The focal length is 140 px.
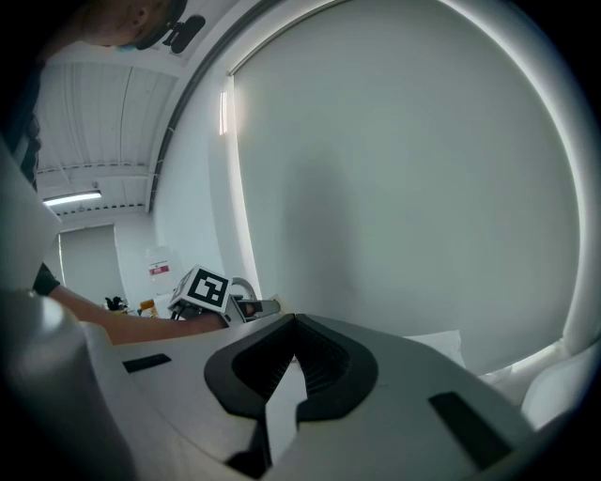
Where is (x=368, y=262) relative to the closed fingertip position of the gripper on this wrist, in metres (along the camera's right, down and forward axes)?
(0.216, 0.009, 0.296)

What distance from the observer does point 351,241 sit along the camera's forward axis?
42.3cm

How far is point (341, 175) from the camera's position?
0.41 meters

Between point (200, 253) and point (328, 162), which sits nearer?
point (328, 162)

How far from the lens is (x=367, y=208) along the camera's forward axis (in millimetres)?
386

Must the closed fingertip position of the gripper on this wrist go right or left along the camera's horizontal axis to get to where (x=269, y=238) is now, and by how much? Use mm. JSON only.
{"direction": "left", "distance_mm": 123}

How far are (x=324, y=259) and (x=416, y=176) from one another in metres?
0.38

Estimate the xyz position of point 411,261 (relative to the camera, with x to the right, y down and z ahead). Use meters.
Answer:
(0.316, 0.055, 0.338)

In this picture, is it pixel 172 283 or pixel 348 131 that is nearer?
pixel 348 131

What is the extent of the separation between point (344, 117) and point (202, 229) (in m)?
0.81

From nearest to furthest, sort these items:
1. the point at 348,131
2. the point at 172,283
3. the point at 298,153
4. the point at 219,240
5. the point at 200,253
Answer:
the point at 348,131
the point at 298,153
the point at 219,240
the point at 200,253
the point at 172,283

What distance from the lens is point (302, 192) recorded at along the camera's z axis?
0.49m

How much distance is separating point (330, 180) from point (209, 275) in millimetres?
419

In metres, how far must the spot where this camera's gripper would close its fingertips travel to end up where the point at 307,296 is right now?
0.45

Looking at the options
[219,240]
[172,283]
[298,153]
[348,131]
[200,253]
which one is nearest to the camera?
[348,131]

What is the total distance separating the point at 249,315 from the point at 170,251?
1.36m

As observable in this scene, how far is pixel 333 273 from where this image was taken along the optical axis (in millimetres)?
465

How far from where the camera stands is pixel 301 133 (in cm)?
45.7

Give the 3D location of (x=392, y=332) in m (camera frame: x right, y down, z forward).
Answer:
(0.307, 0.299, 0.377)

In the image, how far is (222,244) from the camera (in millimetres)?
575

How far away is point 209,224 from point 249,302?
0.54 metres

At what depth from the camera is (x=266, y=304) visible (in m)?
0.26

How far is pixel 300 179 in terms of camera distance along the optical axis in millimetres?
488

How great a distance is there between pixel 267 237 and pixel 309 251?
20.7 centimetres

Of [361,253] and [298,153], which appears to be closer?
[361,253]

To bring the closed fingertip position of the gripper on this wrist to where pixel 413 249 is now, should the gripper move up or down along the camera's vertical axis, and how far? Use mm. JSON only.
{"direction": "up", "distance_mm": 33}

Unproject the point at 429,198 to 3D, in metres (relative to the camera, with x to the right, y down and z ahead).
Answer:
(0.349, -0.117, 0.294)
